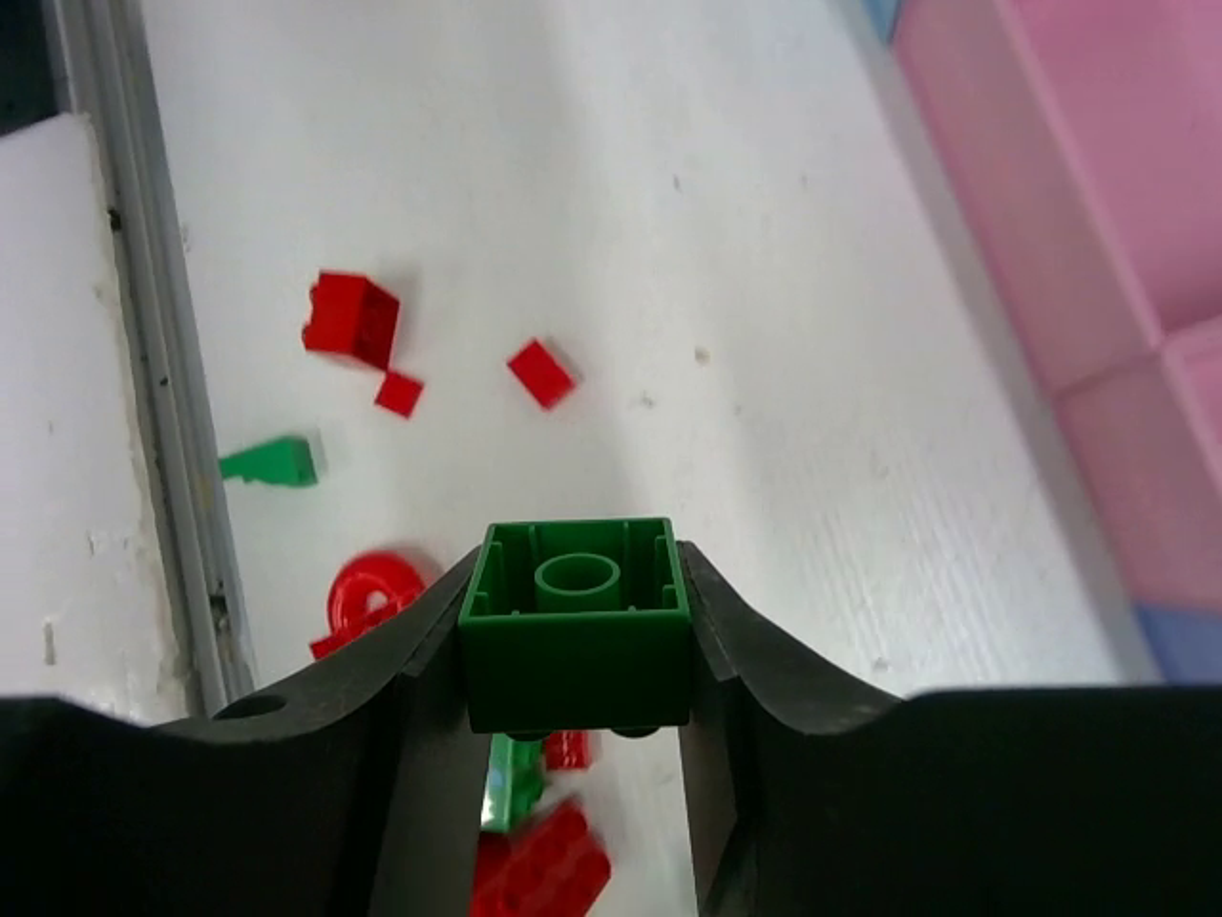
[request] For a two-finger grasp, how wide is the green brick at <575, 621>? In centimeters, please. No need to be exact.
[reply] 3 cm
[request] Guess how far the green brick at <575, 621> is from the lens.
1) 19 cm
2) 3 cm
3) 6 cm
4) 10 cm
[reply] 4)
